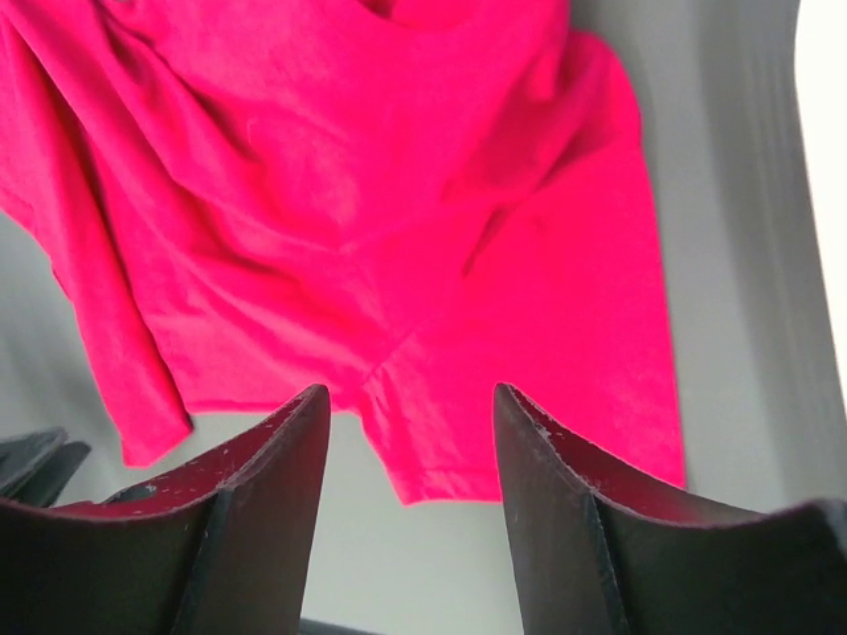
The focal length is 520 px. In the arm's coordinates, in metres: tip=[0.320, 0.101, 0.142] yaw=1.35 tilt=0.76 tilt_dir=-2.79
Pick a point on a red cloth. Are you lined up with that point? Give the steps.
Red cloth: pixel (389, 208)
Going straight down, the gripper lands at: (527, 306)
Offset right in the picture ~ -0.065 m
Offset up in the picture ~ 0.047 m
Picture right, in the arm's axes = (cos(yaw), sin(yaw)) = (cos(1.35), sin(1.35)) = (0.219, 0.976)
Picture up, in the arm's axes = (-sin(yaw), cos(yaw)) = (-0.976, 0.219)
Move = offset right * picture right + offset up * picture up = -0.065 * (0.219, 0.976) + 0.047 * (-0.976, 0.219) = (-0.060, -0.053) m
New position = tip + move = (0.320, 0.101) + (-0.060, -0.053) = (0.260, 0.048) m
Length of the move = sqrt((-0.060)**2 + (-0.053)**2) = 0.080 m
Lined up (within 0.02 m)? 0.080 >= 0.02, so no
